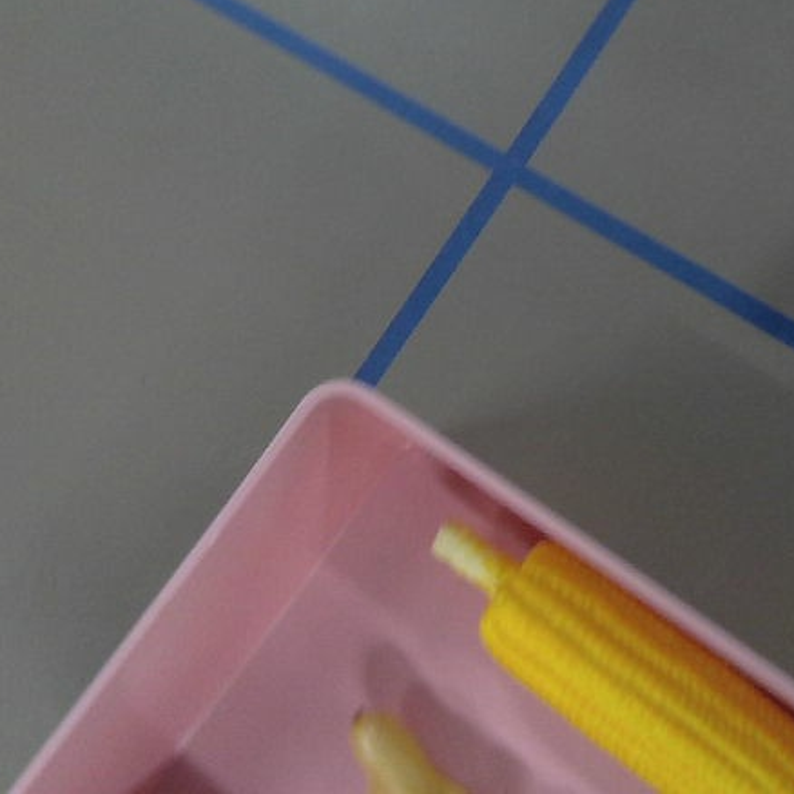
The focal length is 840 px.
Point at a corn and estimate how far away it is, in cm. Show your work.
Position in the image: (660, 702)
Edges: (591, 737), (676, 629)
Span in the image = √((676 − 591)² + (737 − 629)²) = 137 px
Real span ≈ 4.7 cm
Distance = focal length × real span ÷ span in the image = 840 × 4.7 ÷ 137 = 28.8 cm
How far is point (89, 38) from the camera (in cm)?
38.8
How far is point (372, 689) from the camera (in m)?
0.323
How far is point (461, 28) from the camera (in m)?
0.365
